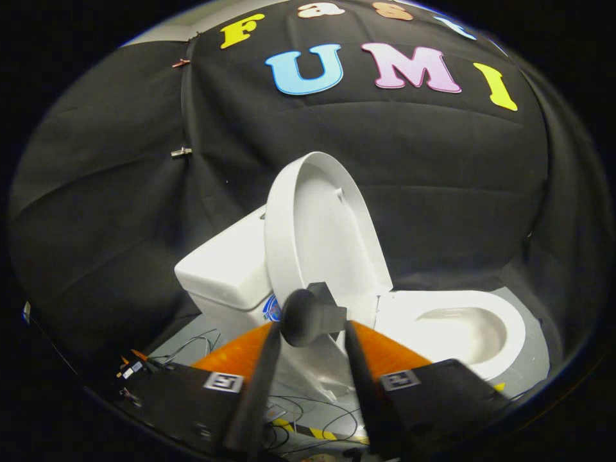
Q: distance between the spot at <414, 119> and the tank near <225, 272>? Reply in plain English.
Measured point to point, the spot at <414, 119> and the tank near <225, 272> are 81 cm apart.
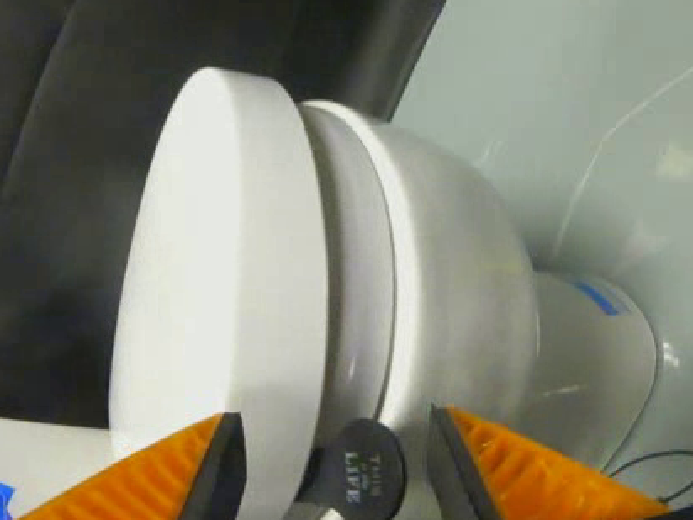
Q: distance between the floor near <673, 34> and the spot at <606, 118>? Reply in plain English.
Measured point to point, the floor near <673, 34> and the spot at <606, 118> are 15 cm apart.
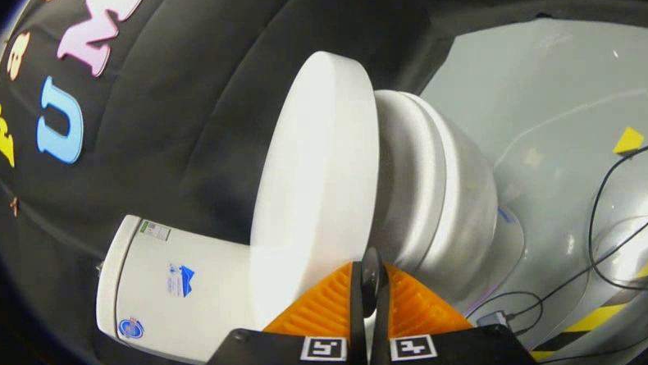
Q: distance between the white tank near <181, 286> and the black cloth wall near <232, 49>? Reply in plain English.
Measured point to point, the white tank near <181, 286> and the black cloth wall near <232, 49> are 76 cm apart.
